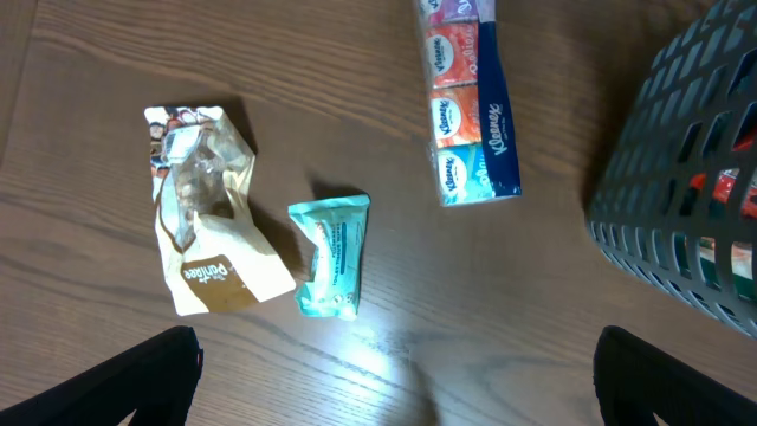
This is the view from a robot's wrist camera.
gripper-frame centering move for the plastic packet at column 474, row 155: right: 8.4 cm and down: 3.3 cm
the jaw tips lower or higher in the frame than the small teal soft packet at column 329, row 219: lower
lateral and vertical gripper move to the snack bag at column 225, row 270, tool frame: left: 15.3 cm and down: 14.5 cm
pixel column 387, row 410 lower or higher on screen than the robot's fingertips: lower
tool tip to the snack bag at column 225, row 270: 32.2 cm
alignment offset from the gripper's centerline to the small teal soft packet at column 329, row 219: left: 4.9 cm and down: 9.5 cm
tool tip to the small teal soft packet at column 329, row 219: 27.8 cm
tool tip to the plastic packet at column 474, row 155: 27.6 cm
